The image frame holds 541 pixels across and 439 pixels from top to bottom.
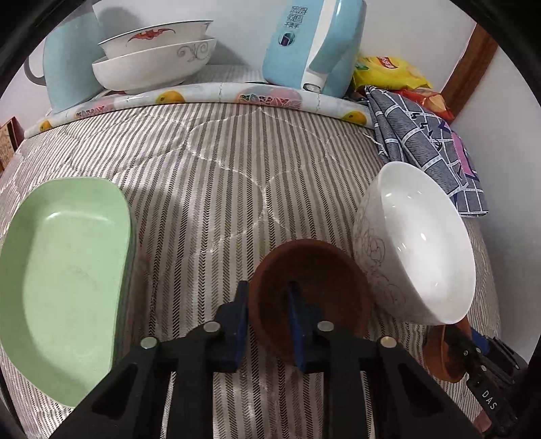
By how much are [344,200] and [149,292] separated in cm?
17.4

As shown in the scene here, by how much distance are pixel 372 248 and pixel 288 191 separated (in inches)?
3.51

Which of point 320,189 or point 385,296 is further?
point 320,189

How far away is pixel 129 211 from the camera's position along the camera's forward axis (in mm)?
94

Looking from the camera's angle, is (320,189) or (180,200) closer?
(180,200)

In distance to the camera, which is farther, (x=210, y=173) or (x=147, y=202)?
(x=210, y=173)

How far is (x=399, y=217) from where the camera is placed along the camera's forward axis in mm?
149

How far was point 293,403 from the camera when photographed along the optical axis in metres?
0.10

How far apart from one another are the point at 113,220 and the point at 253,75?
0.33 metres

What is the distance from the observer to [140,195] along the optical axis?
0.14 metres

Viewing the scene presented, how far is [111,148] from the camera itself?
16.0 cm

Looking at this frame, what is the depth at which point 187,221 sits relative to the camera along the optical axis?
0.14 meters

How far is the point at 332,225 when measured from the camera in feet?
0.54

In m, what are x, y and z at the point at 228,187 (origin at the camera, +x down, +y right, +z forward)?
(-0.038, -0.031, 0.161)

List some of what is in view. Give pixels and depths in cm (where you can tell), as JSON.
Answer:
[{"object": "green plate", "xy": [64, 270]}, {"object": "blue thermos", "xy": [68, 64]}, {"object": "brown bowl", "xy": [314, 290], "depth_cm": 12.2}, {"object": "large white bowl", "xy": [419, 250], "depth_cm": 14.7}, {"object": "blue kettle", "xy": [314, 44]}]

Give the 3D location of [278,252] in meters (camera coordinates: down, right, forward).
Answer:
(0.009, 0.006, 0.110)

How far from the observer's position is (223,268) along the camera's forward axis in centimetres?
13.3

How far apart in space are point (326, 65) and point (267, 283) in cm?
25.7
